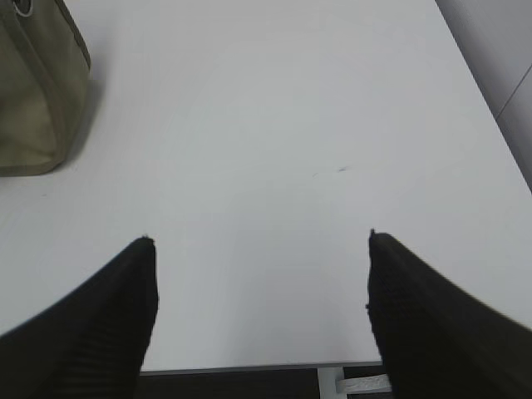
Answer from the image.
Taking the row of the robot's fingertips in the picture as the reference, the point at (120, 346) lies below it.
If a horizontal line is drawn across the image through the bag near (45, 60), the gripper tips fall below it.
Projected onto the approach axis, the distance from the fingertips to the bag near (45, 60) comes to 0.299 metres.
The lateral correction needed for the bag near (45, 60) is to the left.
